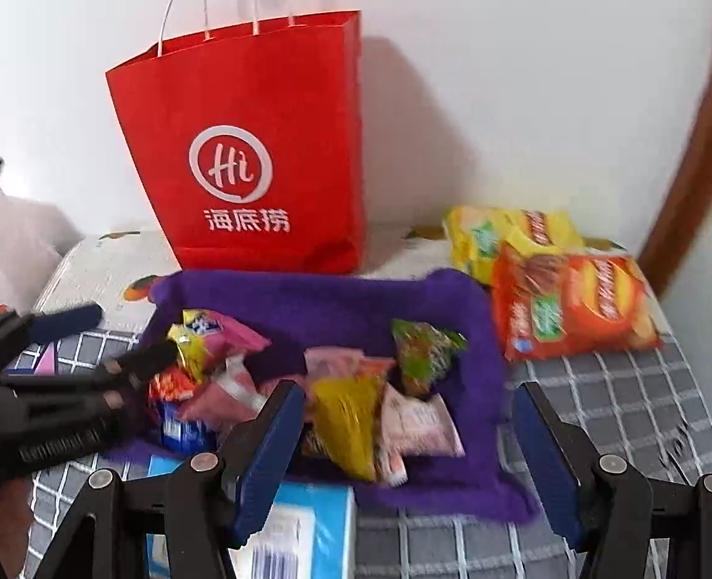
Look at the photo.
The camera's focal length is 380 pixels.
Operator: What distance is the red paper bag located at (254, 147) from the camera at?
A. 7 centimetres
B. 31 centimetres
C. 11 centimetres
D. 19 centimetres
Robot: B
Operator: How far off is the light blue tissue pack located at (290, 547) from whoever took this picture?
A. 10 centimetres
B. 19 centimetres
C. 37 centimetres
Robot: B
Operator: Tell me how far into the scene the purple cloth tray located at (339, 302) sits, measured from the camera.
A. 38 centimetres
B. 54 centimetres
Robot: A
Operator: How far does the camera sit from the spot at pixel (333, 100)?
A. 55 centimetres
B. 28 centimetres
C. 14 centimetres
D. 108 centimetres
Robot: B
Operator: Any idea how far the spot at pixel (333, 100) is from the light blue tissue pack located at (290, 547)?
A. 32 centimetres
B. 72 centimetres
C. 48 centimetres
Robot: A
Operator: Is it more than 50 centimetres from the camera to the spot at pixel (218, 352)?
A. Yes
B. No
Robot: B
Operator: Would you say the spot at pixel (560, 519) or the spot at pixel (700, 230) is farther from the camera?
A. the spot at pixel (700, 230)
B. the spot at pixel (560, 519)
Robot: A
